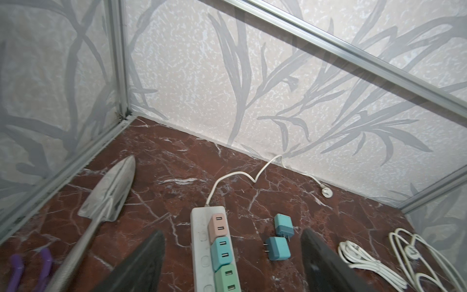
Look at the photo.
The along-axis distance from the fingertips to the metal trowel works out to 180 millimetres.
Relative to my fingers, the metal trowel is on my left.
